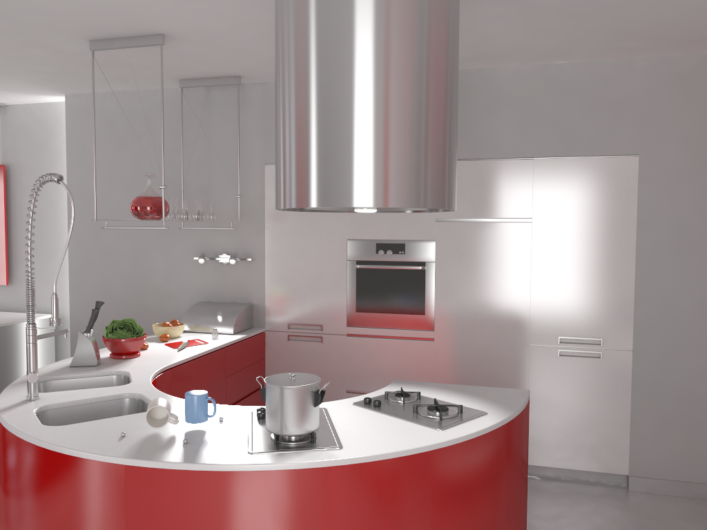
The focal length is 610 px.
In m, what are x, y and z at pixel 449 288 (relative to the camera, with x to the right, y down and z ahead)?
(0.62, 0.15, 3.97)

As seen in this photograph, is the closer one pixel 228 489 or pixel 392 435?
pixel 228 489

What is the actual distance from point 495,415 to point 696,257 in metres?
2.02

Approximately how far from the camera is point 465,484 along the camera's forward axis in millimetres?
2114

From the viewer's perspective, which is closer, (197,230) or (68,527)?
(68,527)

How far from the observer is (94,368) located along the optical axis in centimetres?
307

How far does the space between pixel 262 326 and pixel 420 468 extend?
8.25ft

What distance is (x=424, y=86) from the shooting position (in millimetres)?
1918

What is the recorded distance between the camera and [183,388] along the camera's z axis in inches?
130

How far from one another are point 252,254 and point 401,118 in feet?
8.60

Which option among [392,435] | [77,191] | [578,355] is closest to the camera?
[392,435]

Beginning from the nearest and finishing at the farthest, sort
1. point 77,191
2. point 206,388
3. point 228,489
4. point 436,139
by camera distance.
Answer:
point 228,489, point 436,139, point 206,388, point 77,191

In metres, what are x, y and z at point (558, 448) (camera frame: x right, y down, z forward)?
(1.29, 1.15, 3.84)

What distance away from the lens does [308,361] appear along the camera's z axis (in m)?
4.26

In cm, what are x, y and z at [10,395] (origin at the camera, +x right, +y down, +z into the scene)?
(-143, 55, 256)

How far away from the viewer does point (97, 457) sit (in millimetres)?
1902

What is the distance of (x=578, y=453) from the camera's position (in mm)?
3813

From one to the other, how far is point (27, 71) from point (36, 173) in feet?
4.14

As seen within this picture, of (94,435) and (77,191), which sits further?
(77,191)

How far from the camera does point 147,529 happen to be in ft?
6.12

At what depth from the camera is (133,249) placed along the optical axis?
4591mm

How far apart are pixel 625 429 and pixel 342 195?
278 centimetres

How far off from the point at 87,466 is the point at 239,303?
8.05 ft
